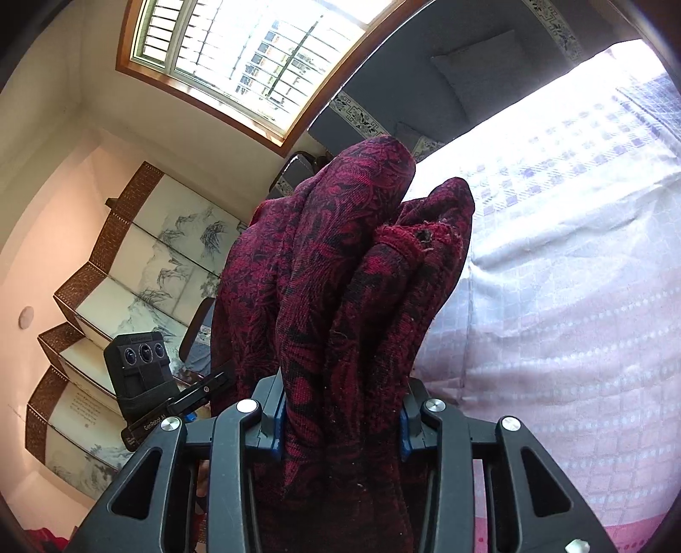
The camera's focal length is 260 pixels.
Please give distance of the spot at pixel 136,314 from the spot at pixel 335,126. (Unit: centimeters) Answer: About 191.8 cm
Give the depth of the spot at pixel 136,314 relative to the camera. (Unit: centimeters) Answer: About 158.7 cm
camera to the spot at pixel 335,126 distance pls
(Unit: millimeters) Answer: About 1162 mm
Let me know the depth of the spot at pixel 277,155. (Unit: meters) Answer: About 1.597 m
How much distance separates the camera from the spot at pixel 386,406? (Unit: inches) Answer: About 3.1 in
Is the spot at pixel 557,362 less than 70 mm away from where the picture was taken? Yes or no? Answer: No
